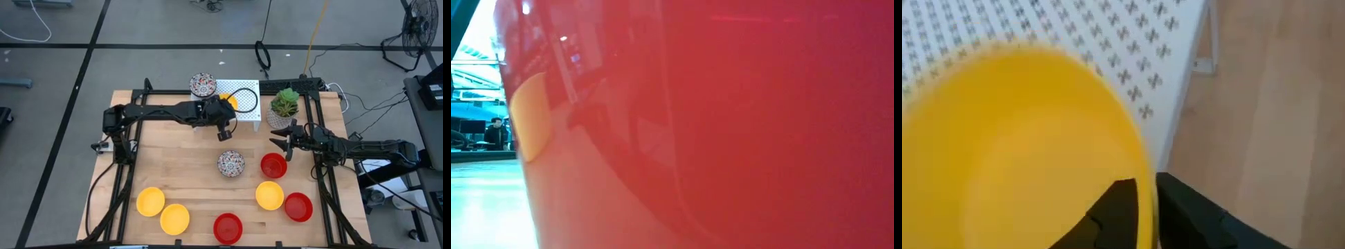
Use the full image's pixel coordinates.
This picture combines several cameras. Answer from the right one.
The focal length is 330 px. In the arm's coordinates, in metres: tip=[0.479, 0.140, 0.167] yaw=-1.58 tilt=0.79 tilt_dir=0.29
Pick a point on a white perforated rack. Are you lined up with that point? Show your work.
White perforated rack: at (1090, 14)
Where the gripper would land if it went straight down: (1186, 228)
Offset right in the picture ~ -0.031 m
Offset up in the picture ~ 0.104 m
Picture right, in the arm's axes = (cos(yaw), sin(yaw)) = (cos(-1.58), sin(-1.58)) = (-0.009, -1.000)
Picture up, in the arm's axes = (-sin(yaw), cos(yaw)) = (1.000, -0.009)
Move = offset right * picture right + offset up * picture up = -0.031 * (-0.009, -1.000) + 0.104 * (1.000, -0.009) = (0.104, 0.030) m
New position = tip + move = (0.479, 0.140) + (0.104, 0.030) = (0.583, 0.170) m
Length of the move = sqrt(0.104**2 + 0.030**2) = 0.108 m
Lined up (within 0.02 m)? 0.108 >= 0.02, so no
